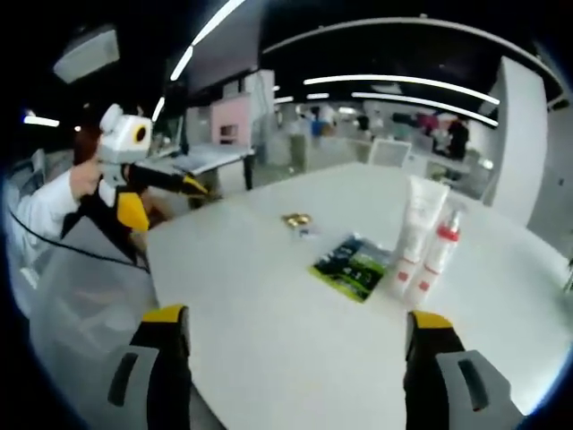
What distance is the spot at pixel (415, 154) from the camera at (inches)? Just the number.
73.5
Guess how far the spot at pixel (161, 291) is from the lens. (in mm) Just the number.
274
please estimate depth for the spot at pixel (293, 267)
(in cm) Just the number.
34.5
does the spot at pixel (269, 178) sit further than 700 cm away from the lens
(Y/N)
N
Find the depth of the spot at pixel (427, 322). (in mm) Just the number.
77
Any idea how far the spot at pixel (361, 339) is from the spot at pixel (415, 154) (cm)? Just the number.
235.1
